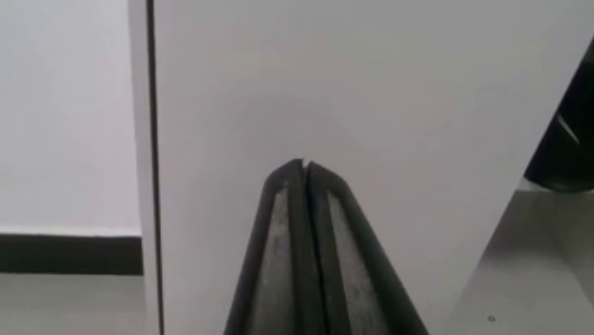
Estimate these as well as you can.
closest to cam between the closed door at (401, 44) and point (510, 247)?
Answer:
the closed door at (401, 44)
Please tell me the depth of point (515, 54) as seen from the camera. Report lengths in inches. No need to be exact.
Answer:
13 in
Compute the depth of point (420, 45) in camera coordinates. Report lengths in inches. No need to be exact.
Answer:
12 in
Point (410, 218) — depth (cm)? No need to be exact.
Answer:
39 cm
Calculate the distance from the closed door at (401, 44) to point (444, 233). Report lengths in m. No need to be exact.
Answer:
0.16 m
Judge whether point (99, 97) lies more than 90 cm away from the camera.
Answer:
no
